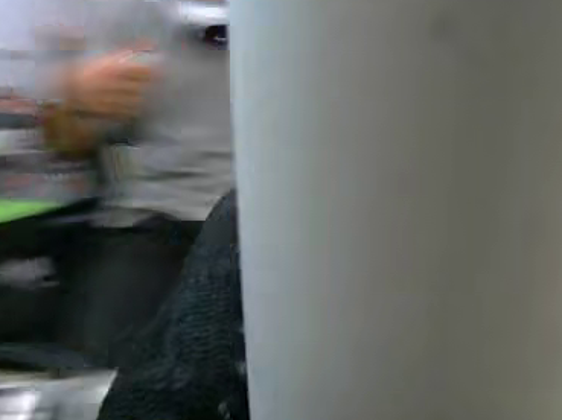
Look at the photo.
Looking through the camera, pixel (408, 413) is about 57 mm away.
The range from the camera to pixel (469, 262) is 48 mm.
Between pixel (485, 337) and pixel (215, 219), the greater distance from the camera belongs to pixel (215, 219).
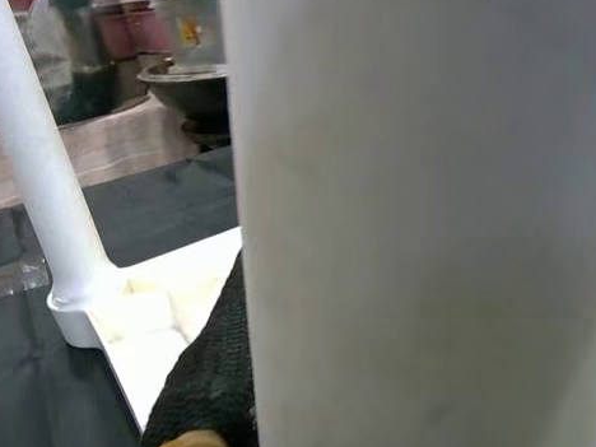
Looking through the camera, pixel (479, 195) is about 45 mm away.
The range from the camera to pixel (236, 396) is 66 mm.
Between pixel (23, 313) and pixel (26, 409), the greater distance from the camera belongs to pixel (23, 313).
